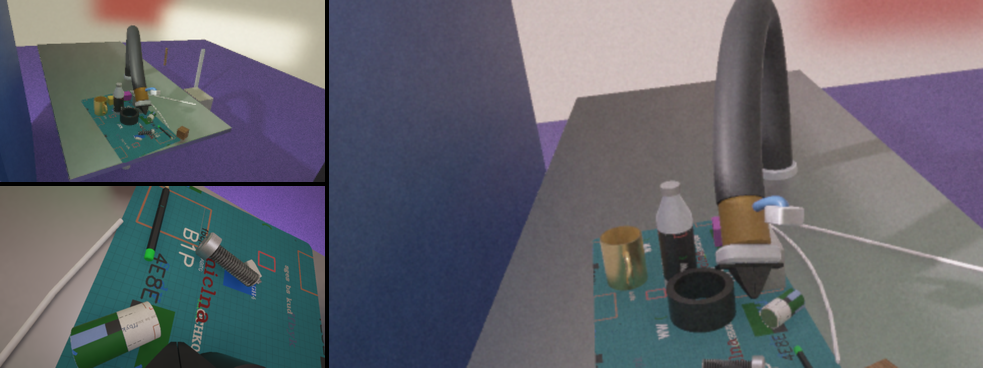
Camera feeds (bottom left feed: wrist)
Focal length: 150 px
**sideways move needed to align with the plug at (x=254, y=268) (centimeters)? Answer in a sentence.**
The horizontal offset in the image from the tool tip to the plug at (x=254, y=268) is 11.1 centimeters right.

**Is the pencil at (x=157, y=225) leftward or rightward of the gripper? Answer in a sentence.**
Relative to the end effector, the pencil at (x=157, y=225) falls on the left.

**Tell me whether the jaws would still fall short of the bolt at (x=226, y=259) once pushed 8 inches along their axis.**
no

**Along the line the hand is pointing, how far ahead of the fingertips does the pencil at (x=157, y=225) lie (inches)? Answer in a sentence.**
The forward distance from the fingertips along the gripper's axis to the pencil at (x=157, y=225) is 3.8 inches.

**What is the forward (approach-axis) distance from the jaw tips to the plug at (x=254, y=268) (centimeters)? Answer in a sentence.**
The plug at (x=254, y=268) lies ahead of the gripper tips, along the gripper axis, by 10.6 centimeters.

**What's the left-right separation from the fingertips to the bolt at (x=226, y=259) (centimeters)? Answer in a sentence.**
Taken left-right from the claw, the bolt at (x=226, y=259) is located 6.1 centimeters right.

